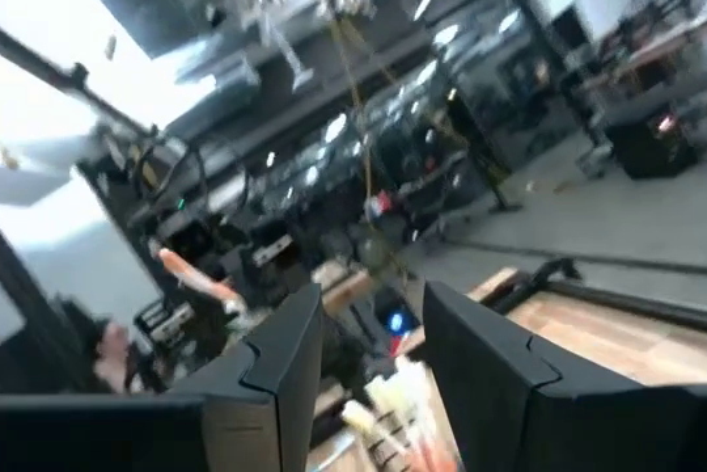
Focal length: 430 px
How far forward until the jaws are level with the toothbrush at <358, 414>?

Around 191mm.

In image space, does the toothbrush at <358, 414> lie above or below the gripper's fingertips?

Below.

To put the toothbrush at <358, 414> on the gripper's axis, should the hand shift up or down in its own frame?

Down.

